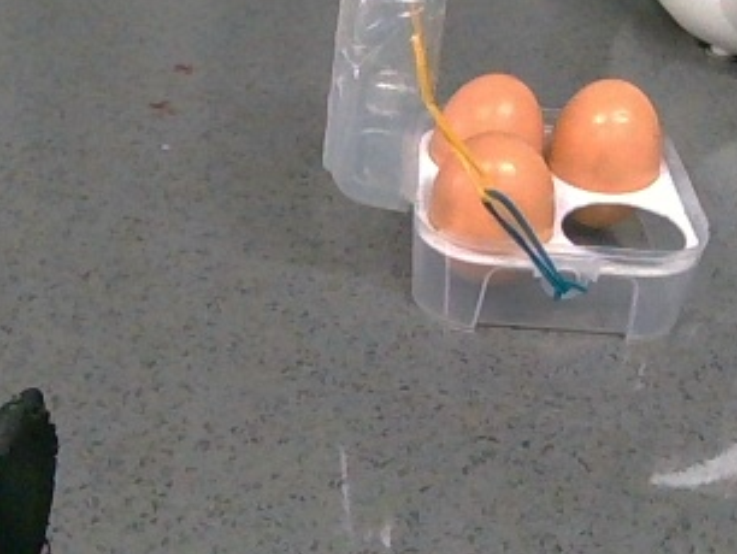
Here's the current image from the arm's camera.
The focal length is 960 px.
What's the range from the camera to pixel (610,198) (inches)?
=> Pixel (610,198) lies at roughly 13.6 inches from the camera.
Depth reading at pixel (557,487) (inches)?
=> From where the picture was taken, pixel (557,487) is about 11.0 inches away.
Depth of pixel (311,256) from the viewer (inches)?
=> Pixel (311,256) appears at a camera distance of 14.4 inches.
Is pixel (572,268) in excess of 18 inches from the lens? Reply YES or NO.
=> NO
depth from camera for pixel (588,181)
Answer in inches.
=> Relative to the camera, pixel (588,181) sits at a depth of 13.7 inches.
